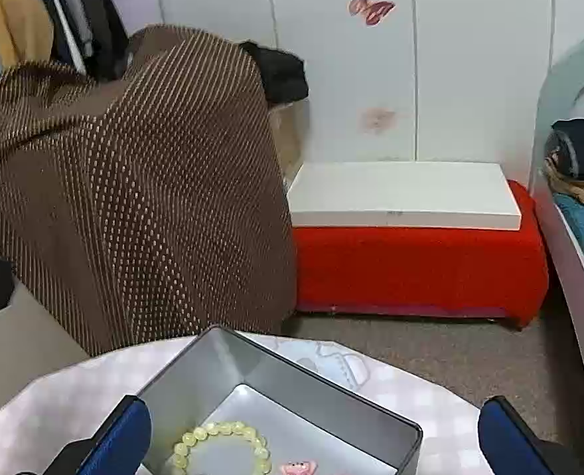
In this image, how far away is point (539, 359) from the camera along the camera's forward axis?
0.986 meters

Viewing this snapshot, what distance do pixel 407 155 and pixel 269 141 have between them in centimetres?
51.6

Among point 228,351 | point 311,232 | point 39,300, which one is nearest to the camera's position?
point 228,351

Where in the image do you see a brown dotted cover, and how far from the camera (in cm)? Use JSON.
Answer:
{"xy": [129, 185], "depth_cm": 56.0}

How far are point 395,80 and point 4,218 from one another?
3.484 ft

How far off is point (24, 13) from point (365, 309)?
1.244m

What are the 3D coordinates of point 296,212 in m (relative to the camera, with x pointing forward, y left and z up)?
(1.082, -0.011, 0.065)

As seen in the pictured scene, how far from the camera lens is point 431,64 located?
1.049m

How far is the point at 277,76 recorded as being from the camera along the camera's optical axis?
986mm

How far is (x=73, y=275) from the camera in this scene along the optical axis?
75.3 centimetres

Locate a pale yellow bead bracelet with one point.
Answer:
[221,474]

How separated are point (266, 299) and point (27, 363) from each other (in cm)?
61.6

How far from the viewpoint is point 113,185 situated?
55.8 centimetres

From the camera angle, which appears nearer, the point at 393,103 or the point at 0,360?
the point at 0,360

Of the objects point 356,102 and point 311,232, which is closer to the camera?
point 311,232

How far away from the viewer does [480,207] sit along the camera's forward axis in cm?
96.4

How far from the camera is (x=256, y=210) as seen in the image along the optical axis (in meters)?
0.892

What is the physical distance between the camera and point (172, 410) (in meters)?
0.232

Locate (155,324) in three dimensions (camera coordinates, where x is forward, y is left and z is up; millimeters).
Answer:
(669, 237, -145)

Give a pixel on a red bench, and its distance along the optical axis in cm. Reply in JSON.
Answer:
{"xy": [414, 265], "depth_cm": 103.4}
